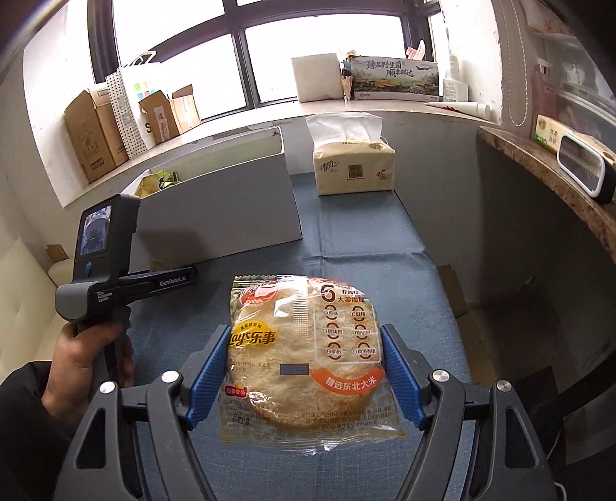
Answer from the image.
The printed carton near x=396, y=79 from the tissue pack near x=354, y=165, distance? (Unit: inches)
20.4 in
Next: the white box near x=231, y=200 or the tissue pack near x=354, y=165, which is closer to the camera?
the white box
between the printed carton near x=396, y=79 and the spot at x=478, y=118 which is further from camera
the printed carton near x=396, y=79
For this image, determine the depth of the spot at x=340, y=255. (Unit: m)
0.282 m
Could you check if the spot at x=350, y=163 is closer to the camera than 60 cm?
yes
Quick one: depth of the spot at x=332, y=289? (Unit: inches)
4.7 in
